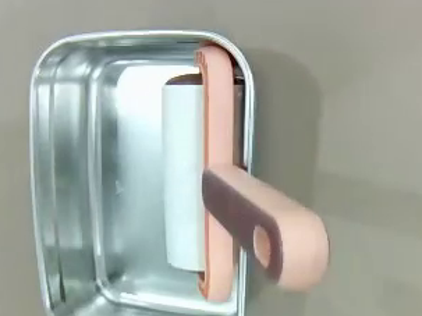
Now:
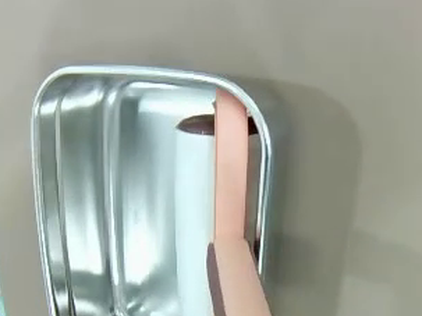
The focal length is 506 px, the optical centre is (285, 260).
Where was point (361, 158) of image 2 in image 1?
[320, 108]
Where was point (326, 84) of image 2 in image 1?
[286, 49]
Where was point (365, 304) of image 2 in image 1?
[334, 240]
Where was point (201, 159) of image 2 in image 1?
[190, 107]
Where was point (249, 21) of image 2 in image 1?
[218, 3]
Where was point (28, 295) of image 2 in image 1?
[6, 286]
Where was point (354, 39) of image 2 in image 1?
[307, 11]
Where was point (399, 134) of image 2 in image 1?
[350, 85]
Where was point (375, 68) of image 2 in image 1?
[326, 34]
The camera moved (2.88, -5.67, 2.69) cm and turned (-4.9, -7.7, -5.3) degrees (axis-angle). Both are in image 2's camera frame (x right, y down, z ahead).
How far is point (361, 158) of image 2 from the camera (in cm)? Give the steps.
Same point in image 1: (320, 108)
Lens distortion: too large to triangulate
Depth by eye ≈ 23.8 cm
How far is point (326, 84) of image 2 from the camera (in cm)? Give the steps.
Same point in image 1: (286, 49)
Lens distortion: too large to triangulate
Depth by eye ≈ 22.9 cm
